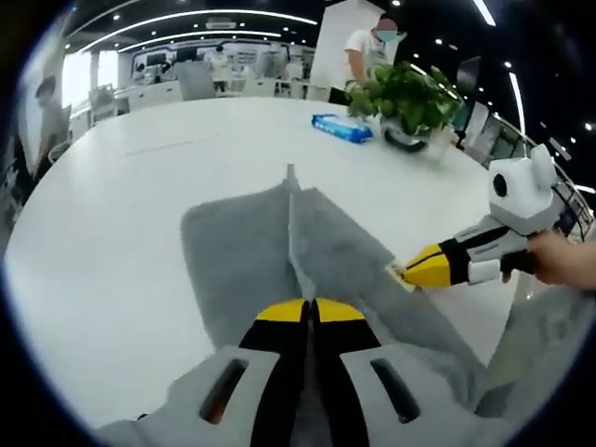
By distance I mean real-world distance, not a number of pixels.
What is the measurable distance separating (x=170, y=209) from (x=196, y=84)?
62.12 inches

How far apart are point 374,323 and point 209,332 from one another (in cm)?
13.1

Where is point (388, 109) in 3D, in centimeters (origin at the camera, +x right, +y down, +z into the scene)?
(24.0, -31.0, 47.5)

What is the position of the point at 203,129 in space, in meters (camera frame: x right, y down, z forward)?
(-0.270, -0.230, 0.438)

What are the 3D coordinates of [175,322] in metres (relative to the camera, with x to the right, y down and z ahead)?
(-0.104, 0.085, 0.116)

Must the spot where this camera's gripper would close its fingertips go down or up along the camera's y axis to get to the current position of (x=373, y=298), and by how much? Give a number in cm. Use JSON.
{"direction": "down", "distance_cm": 2.5}

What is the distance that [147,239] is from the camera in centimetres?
16.6

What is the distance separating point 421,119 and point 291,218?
48.4 centimetres

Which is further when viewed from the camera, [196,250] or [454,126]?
[454,126]

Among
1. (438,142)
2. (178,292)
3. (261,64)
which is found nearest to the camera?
(178,292)

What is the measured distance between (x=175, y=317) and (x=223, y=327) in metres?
0.05

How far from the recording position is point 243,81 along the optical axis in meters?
2.10

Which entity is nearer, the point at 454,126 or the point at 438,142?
the point at 438,142

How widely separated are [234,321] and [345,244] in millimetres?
137

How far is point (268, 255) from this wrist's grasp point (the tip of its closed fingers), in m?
0.07

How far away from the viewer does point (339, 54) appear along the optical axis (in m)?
2.37

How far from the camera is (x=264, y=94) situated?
2.27 meters

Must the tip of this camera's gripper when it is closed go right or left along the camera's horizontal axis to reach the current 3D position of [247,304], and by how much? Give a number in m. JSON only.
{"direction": "left", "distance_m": 0.041}

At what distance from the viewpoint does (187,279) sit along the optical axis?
0.483 ft

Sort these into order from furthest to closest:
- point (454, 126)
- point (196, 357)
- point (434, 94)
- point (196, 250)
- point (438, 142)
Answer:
point (454, 126), point (438, 142), point (434, 94), point (196, 250), point (196, 357)

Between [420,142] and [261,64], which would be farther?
[261,64]

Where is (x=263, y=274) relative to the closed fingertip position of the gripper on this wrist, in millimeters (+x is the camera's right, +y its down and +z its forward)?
(-34, -1, 39)

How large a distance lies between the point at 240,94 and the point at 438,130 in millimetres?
2564

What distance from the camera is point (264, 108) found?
670 mm

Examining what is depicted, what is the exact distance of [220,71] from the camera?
2279mm

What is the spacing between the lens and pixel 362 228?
23.7 centimetres

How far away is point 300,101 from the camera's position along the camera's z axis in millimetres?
921
